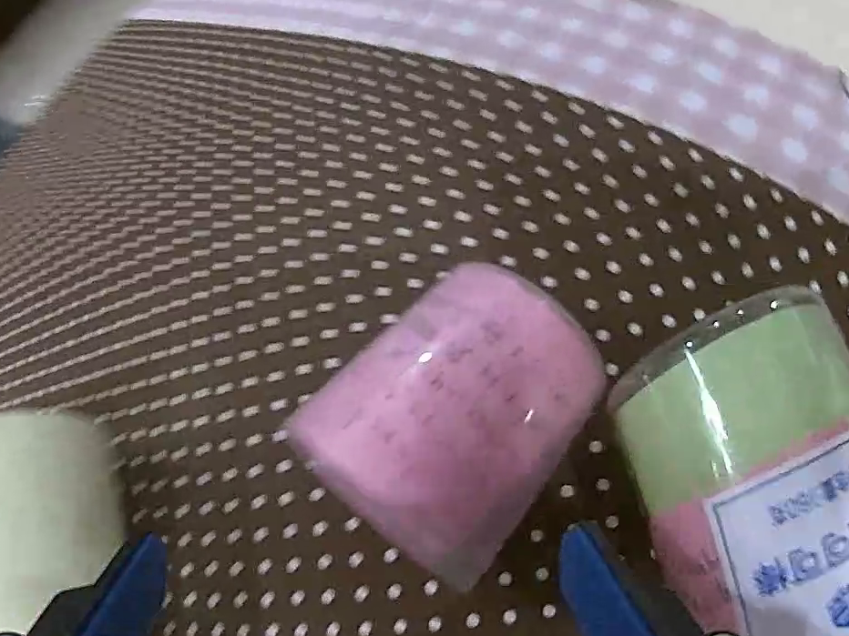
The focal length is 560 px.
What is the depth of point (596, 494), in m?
0.178
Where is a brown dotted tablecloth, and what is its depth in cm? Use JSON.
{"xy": [266, 248], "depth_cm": 26.5}
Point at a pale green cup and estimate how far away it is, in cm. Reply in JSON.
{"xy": [29, 512], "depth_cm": 18.5}
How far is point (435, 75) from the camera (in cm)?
26.4
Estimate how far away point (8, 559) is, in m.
0.176
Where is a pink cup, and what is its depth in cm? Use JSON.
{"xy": [448, 412], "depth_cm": 14.7}
